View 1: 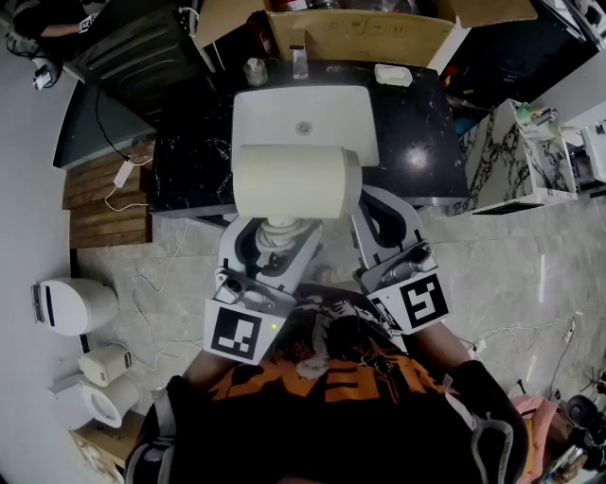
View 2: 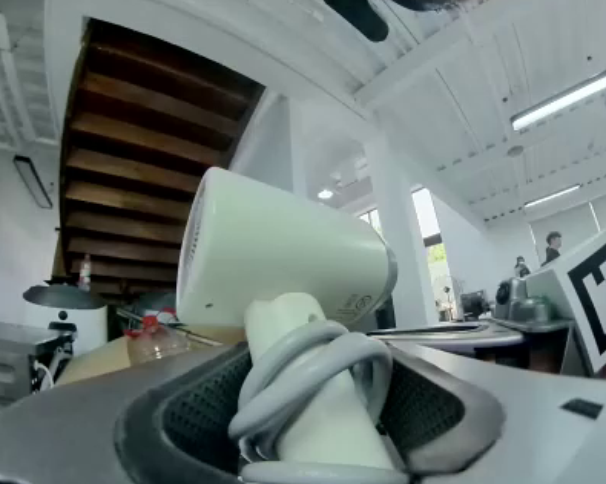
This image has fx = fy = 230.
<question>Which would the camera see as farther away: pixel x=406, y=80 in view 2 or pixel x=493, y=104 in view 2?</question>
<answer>It would be pixel x=493, y=104 in view 2.</answer>
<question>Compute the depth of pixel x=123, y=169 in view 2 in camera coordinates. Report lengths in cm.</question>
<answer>Maybe 144 centimetres.</answer>
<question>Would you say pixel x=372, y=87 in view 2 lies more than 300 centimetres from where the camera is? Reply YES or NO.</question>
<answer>NO.</answer>
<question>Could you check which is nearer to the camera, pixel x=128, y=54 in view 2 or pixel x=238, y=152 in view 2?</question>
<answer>Pretty sure it's pixel x=128, y=54 in view 2.</answer>
